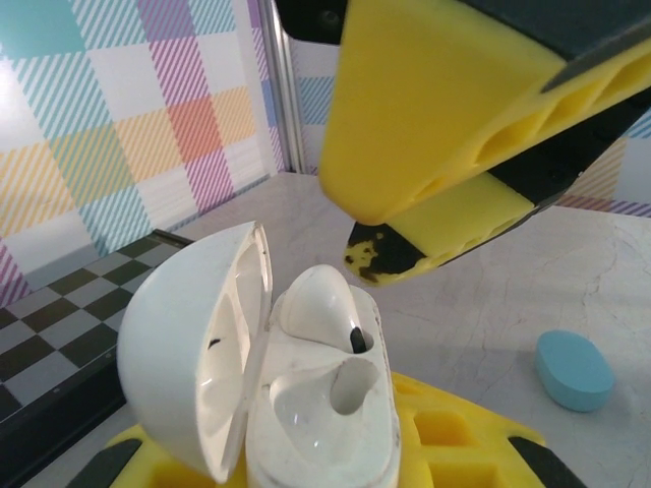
If the robot picked up the open white charging case @ (315,432), it would carry it to the teal case @ (575,369) by moving it to the right in the frame.
the teal case @ (575,369) is the destination; in depth from the camera, the open white charging case @ (315,432) goes farther
